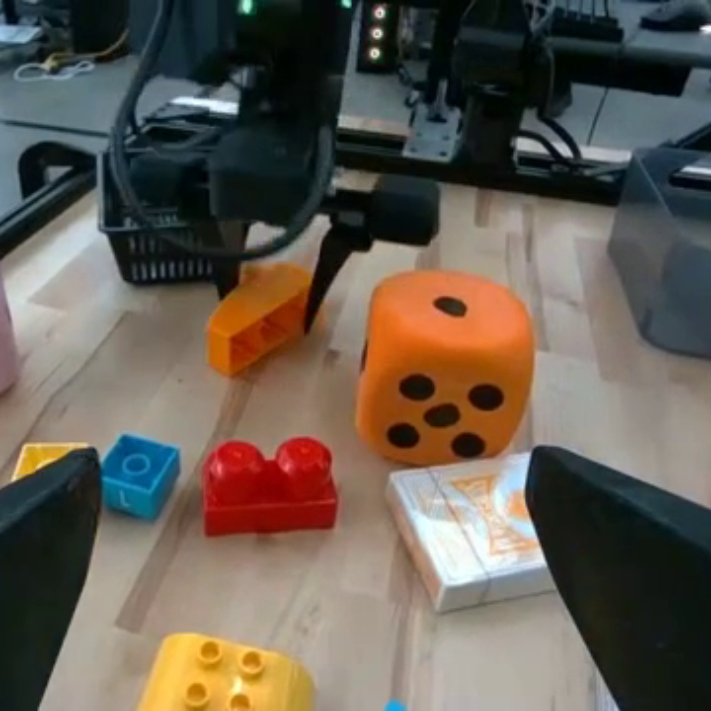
> If you swept your gaze across the photo from one side edge to the other, which edge, right or left, should you start from to reach the small blue brick at (141, 463) as late as possible?
right
> Which image half, left or right, should the arm drop a lid in so it is on the other side from the part of the black basket at (153, 263)?
right
